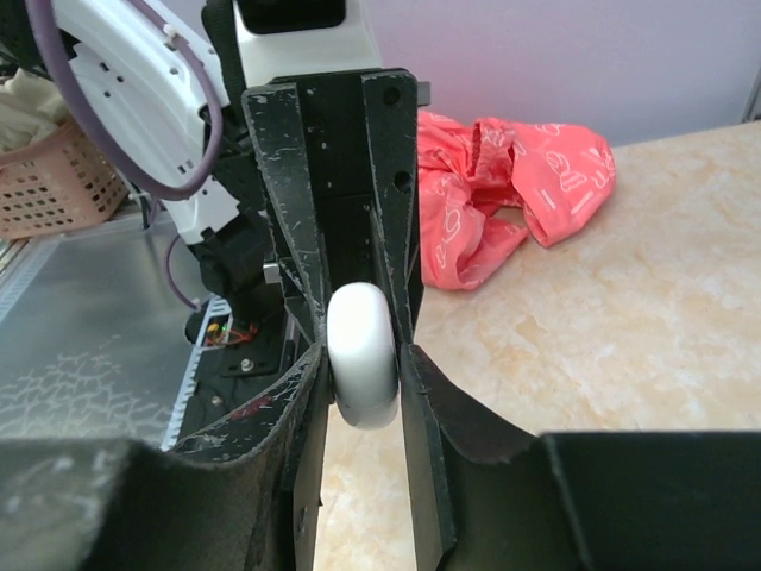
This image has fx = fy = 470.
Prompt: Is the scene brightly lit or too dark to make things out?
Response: The scene is well lit, and things are easy to make out.

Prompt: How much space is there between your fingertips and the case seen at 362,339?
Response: Roughly 0.6 inches

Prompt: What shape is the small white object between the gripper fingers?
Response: It is a rounded, elongated oval, like a pill.

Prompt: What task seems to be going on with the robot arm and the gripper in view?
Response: Handing over a small object

